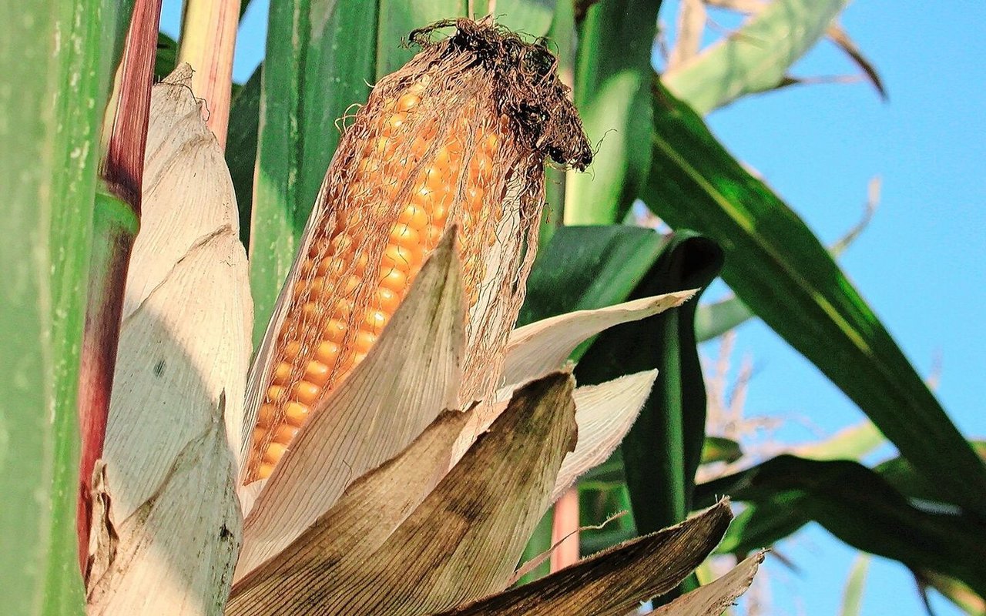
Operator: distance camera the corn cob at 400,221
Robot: I'd estimate 50.1 cm.
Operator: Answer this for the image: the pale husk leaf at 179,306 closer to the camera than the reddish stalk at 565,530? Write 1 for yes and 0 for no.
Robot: 1
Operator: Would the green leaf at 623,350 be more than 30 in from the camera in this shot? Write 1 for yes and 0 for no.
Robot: 0
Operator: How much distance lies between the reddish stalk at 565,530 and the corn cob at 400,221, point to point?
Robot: 17.2 cm or so.
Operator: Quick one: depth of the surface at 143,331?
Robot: The surface at 143,331 sits about 40.5 cm away.
